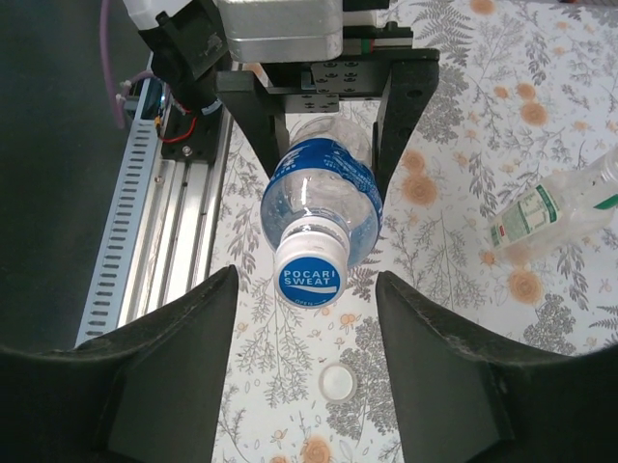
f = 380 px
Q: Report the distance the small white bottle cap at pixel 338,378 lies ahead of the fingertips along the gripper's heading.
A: 0.06 metres.
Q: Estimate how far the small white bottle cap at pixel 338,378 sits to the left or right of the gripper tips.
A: Right 0.03 metres.
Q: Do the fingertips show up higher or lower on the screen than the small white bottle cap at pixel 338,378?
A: Higher.
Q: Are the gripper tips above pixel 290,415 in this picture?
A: Yes.
